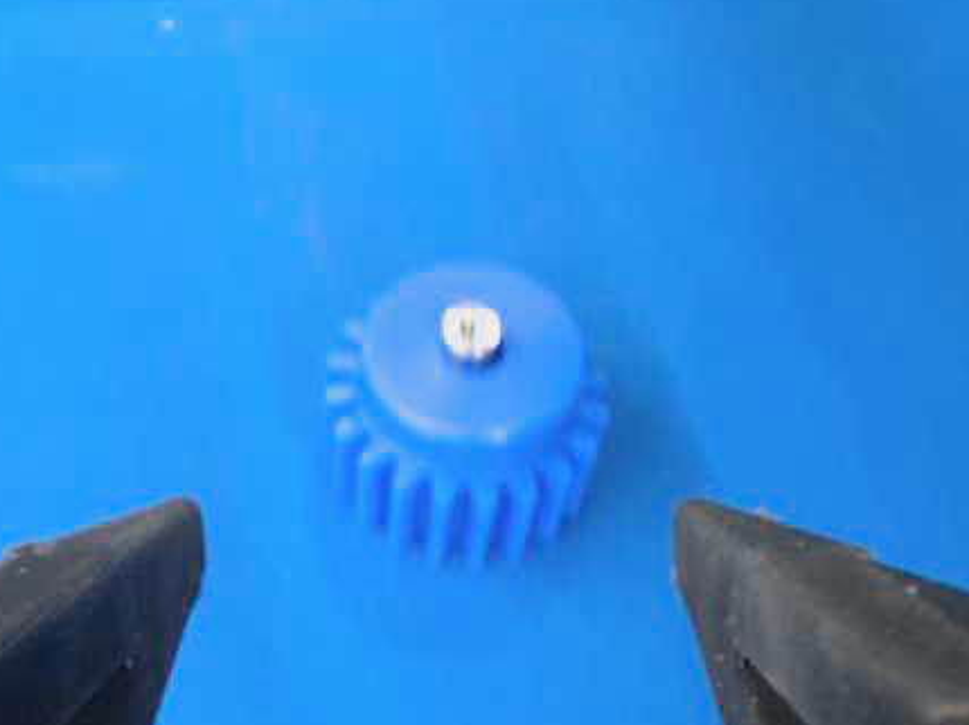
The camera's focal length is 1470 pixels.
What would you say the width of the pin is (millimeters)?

14 mm

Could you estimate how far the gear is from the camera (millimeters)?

305 mm

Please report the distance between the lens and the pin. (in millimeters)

313 mm

